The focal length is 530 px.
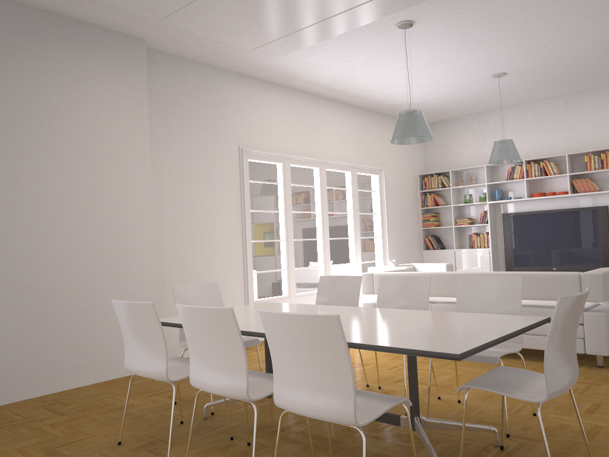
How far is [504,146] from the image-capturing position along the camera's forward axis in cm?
727

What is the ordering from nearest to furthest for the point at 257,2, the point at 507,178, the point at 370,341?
the point at 370,341 → the point at 257,2 → the point at 507,178

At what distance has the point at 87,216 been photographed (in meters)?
5.05

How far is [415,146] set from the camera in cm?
1019

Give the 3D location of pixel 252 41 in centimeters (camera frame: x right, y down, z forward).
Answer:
(-53, -180, 540)

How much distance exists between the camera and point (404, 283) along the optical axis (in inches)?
169

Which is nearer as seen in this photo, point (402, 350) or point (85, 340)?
point (402, 350)

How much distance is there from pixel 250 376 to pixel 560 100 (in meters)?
7.95

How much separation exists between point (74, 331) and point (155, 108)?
8.34 feet

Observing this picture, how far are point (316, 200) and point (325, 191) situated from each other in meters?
0.22

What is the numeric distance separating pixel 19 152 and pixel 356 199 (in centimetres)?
524

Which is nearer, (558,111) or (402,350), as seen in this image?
(402,350)

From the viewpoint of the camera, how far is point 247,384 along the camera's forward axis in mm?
2616

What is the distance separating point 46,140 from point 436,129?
24.6 ft

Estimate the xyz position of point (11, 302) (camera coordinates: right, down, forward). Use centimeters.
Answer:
(-250, 73, 450)

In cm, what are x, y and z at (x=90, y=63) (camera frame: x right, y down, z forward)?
(-211, -151, 518)

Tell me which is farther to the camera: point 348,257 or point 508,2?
point 348,257

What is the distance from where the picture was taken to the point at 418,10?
5266 mm

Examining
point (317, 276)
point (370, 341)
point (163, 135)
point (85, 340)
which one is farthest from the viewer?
point (317, 276)

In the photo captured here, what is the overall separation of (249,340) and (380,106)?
5771 millimetres

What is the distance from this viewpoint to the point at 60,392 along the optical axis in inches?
186

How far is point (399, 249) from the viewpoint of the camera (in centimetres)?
950

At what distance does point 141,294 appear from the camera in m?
5.43
